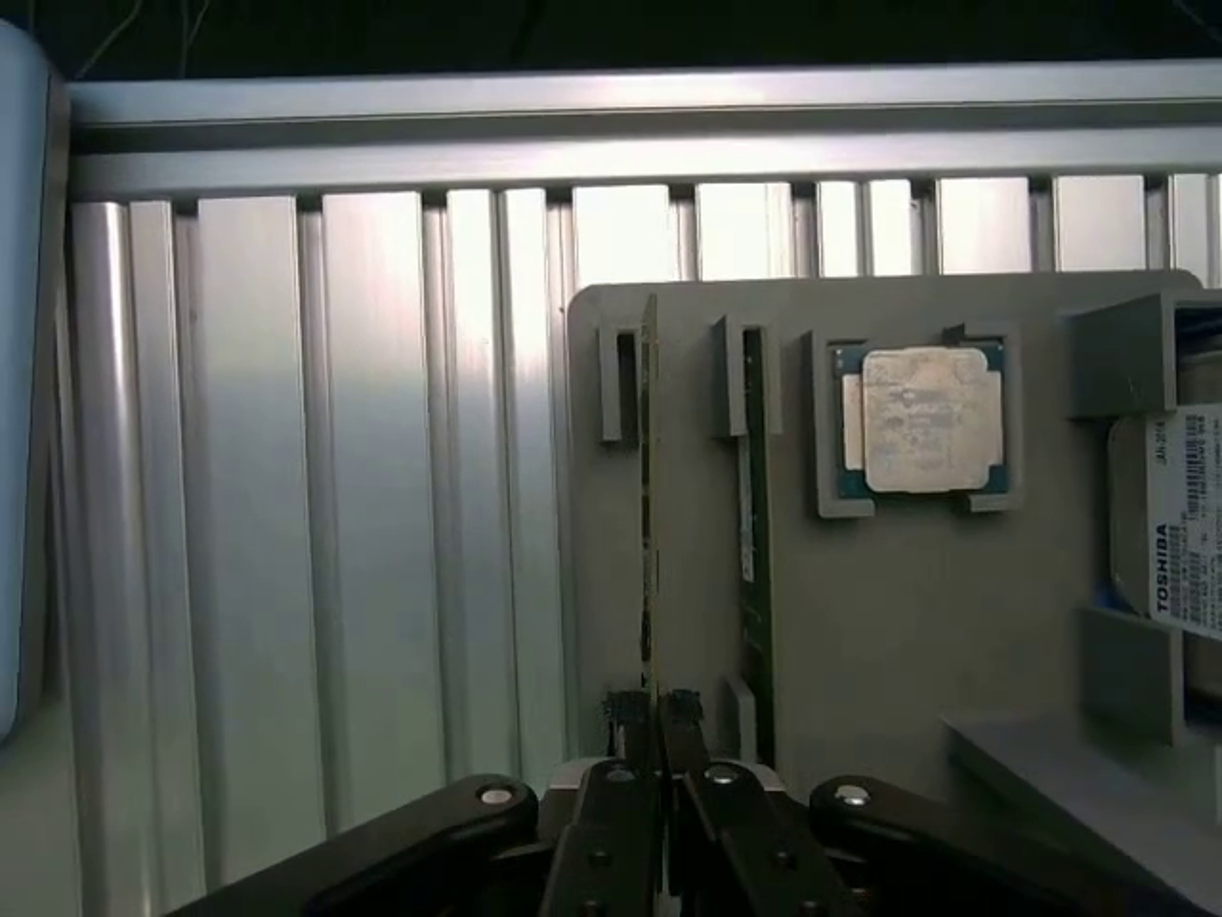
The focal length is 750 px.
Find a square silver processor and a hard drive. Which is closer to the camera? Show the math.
Square silver processor: at (930, 419), depth ≈ 22.2 cm
Hard drive: at (1188, 526), depth ≈ 20.0 cm
Compare the depths: 20.0 < 22.2
Closer to the camera: hard drive
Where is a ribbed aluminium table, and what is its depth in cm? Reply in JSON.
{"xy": [342, 533], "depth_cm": 24.0}
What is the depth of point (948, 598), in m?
0.236
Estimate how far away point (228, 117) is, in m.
0.236
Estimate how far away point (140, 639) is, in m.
0.238
